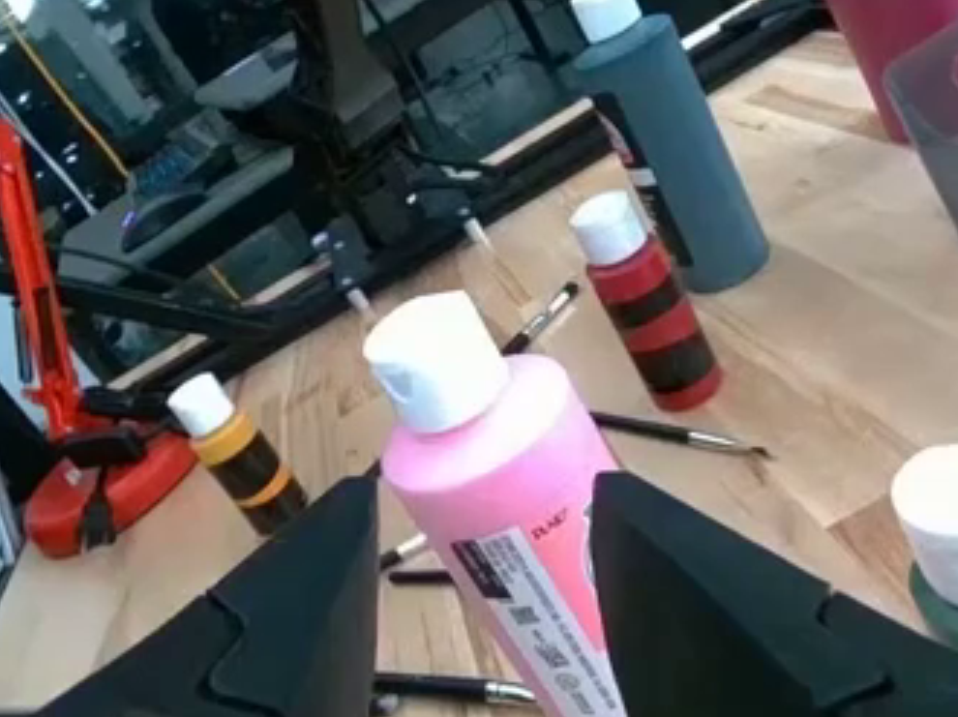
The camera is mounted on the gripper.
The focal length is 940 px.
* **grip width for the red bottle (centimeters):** 3.1
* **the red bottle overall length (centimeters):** 10.5
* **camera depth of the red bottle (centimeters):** 39.6
